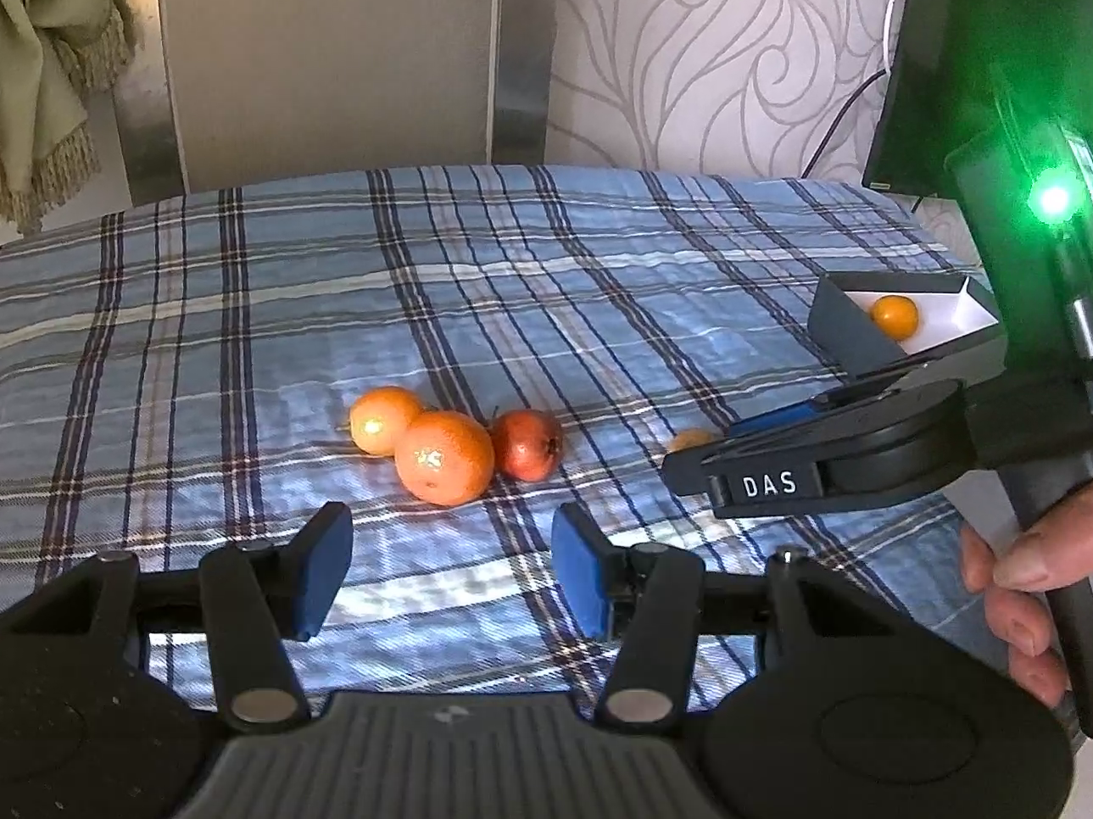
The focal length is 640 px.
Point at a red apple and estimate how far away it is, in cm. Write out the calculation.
Location: (527, 439)
Edges: (526, 409), (526, 481)
Apparent size = 481 − 409 = 72 px
Actual size ≈ 2.9 cm
Distance from the camera = focal length × actual size ÷ apparent size = 640 × 2.9 ÷ 72 = 25.8 cm
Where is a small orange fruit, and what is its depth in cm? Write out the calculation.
Location: (443, 459)
Edges: (395, 459), (493, 459)
Apparent size = 493 − 395 = 98 px
Actual size ≈ 3.8 cm
Distance from the camera = focal length × actual size ÷ apparent size = 640 × 3.8 ÷ 98 = 24.8 cm
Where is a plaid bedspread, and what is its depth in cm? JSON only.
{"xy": [150, 382], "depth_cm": 30.7}
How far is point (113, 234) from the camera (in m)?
0.386
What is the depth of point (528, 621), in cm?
21.4
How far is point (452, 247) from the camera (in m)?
0.418
